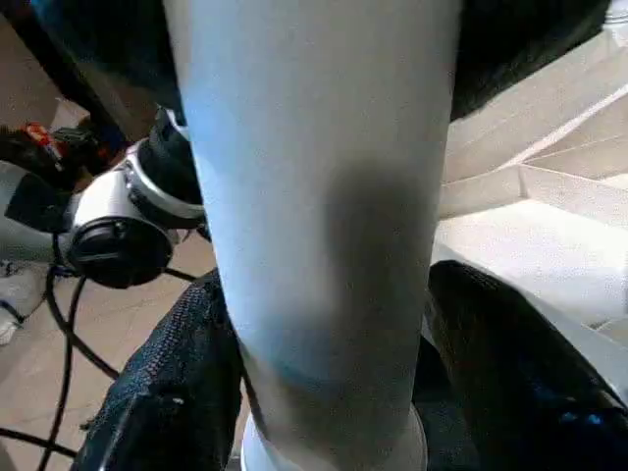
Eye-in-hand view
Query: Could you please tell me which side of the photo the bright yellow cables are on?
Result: The cables are black, on the left.
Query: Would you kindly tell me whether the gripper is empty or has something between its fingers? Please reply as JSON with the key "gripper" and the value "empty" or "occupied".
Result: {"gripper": "occupied"}
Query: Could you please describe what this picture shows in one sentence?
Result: A large pale cylindrical object fills the middle of the view between dark gripper fingers, with a robot arm joint and cables over a tiled floor on the left and a whitish, angular, panelled structure on the right.
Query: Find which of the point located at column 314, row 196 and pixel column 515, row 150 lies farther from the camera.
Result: pixel column 515, row 150
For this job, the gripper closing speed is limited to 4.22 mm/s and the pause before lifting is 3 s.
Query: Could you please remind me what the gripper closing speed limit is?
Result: The gripper closing speed is limited to 4.22 mm/s.
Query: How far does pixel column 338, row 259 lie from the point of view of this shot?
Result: around 6.2 cm
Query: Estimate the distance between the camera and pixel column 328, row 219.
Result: around 5.8 cm
